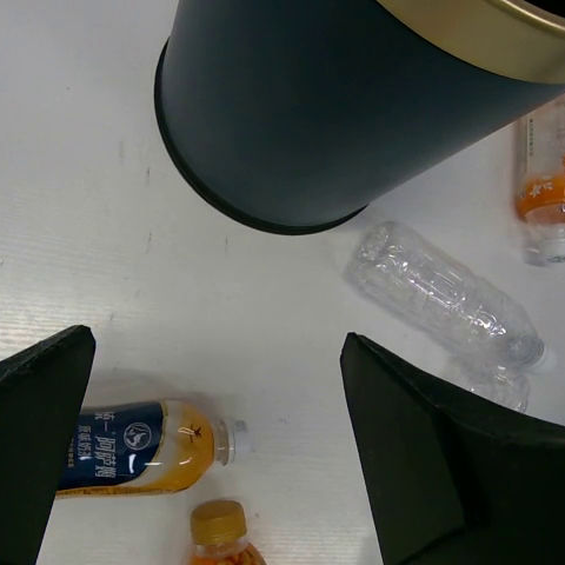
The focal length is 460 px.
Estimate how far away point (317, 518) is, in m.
0.379
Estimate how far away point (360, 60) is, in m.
0.188
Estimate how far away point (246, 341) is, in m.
0.381
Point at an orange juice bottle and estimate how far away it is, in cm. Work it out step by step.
Position in the image: (148, 447)
Opposite edges: (150, 403), (153, 494)
Size in the image = √((153 − 150)² + (494 − 403)²) = 91 px
Physical size ≈ 5.7 cm
Depth = focal length × physical size / size in the image = 460 × 5.7 / 91 = 28.8 cm
